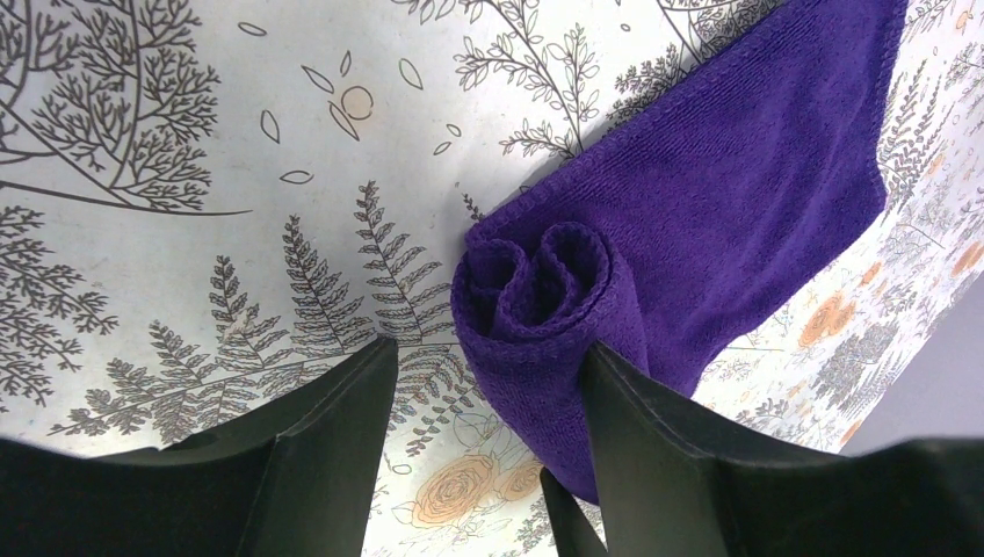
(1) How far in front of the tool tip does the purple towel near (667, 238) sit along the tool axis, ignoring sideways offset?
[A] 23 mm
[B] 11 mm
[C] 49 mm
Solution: [C] 49 mm
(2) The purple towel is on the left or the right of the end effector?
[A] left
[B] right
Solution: [B] right
